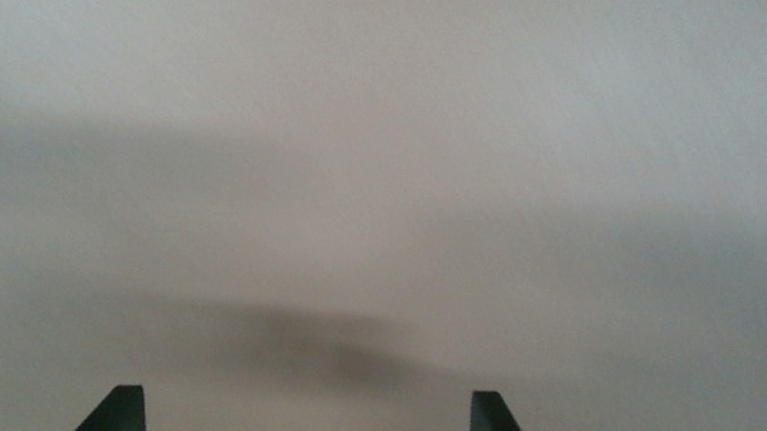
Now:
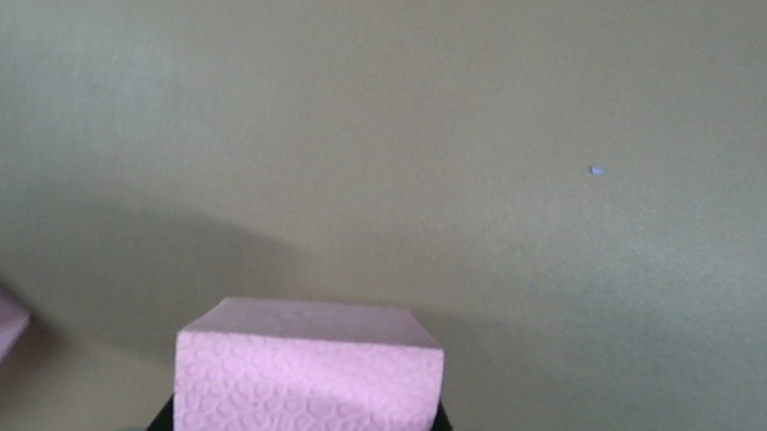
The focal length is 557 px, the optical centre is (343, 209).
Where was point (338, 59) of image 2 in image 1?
out of view
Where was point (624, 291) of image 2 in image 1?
out of view
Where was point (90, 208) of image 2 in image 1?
out of view
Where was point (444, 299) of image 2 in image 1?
out of view
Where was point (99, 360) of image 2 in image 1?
out of view
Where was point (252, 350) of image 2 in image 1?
out of view
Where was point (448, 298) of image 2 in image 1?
out of view
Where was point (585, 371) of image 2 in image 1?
out of view
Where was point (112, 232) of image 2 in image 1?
out of view
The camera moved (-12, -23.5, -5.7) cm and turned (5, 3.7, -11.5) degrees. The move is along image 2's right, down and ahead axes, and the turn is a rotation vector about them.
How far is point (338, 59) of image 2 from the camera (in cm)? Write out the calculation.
Match in image 1: out of view, so can't triangulate
Estimated depth ≈ 25.8 cm
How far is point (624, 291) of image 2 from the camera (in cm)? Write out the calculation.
Match in image 1: out of view, so can't triangulate
Estimated depth ≈ 26.3 cm
